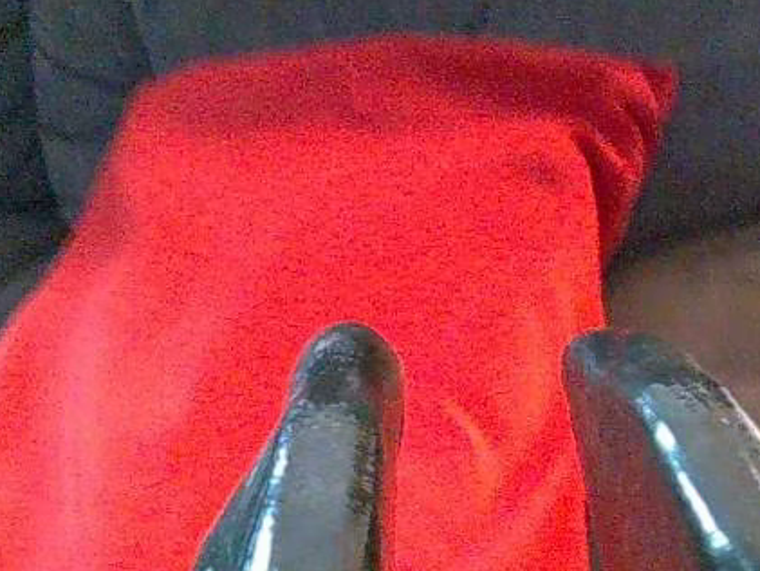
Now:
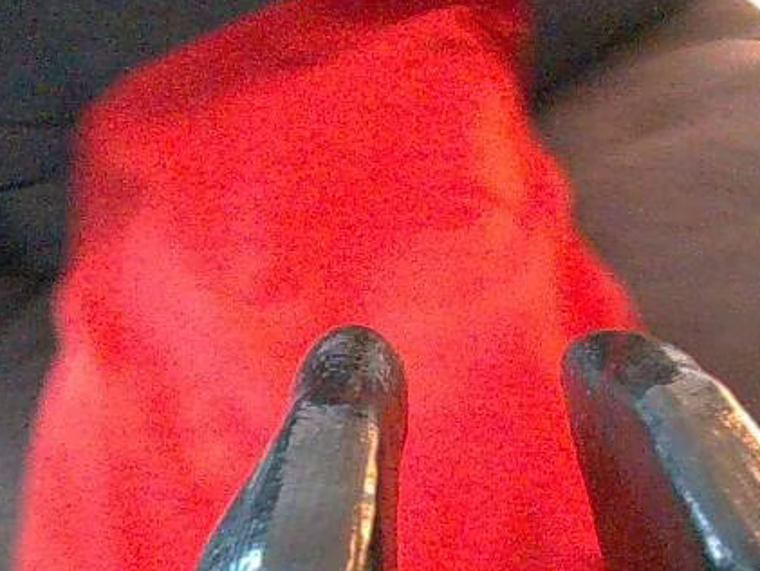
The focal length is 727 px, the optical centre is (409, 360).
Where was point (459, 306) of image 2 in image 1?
out of view
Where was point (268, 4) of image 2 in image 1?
[360, 36]
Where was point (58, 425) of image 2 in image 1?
out of view
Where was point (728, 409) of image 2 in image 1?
on the gripper
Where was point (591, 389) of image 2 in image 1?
on the gripper
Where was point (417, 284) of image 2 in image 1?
hidden
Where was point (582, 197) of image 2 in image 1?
hidden
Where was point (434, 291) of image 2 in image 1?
hidden
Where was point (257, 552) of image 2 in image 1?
on the gripper
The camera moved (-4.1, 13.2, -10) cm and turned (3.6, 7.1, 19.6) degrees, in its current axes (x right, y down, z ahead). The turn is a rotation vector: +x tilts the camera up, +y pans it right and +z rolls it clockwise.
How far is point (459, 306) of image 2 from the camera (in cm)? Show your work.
Same point in image 1: out of view, so can't triangulate
Depth by eye ≈ 34.9 cm
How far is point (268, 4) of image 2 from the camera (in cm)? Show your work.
Same point in image 1: (360, 36)
Lens distortion: small
Without the rotation = (360, 36) rotated by (-3.6, -7.1, -19.6) degrees = (173, 131)
Disparity in y = 131 − 4 = 127 px
Pixels from centre = 131 − 360 = -229 px
Depth = (focal length × move down − pixels from centre × move ahead) / disparity = (727 × 13.2 − (-229) × (-10)) / 127 = (9596.4 − 2290) / 127 = 7306.4 / 127 = 57.5 cm
